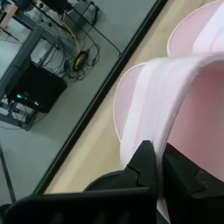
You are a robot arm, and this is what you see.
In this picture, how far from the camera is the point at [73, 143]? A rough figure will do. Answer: About 2 feet.
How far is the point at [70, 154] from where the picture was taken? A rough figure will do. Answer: I'd estimate 2 feet.
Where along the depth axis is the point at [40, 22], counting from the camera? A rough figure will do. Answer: It's roughly 8 feet from the lens.
